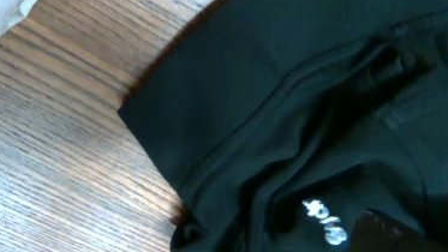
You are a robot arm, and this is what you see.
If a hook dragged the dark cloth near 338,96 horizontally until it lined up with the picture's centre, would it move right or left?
Left

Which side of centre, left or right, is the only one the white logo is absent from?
Left

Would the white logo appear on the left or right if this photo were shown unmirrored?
Right

